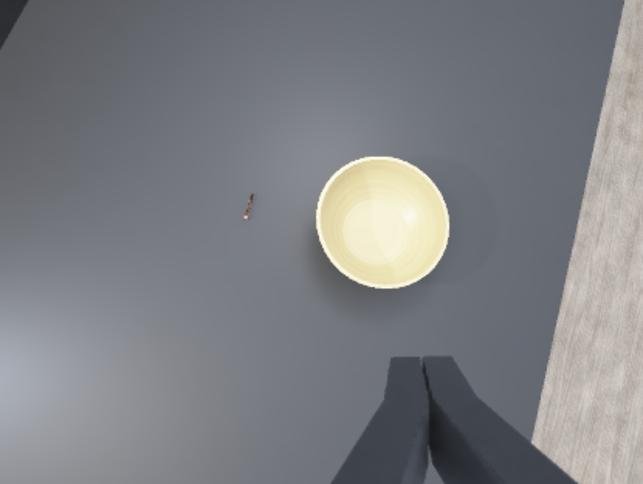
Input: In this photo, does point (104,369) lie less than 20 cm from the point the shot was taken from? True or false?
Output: False
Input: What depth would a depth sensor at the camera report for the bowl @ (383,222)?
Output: 42.8 cm
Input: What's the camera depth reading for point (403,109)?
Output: 46.2 cm
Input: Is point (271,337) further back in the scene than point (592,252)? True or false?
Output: False
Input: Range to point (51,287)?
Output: 39.5 cm
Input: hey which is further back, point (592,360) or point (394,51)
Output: Point (592,360)
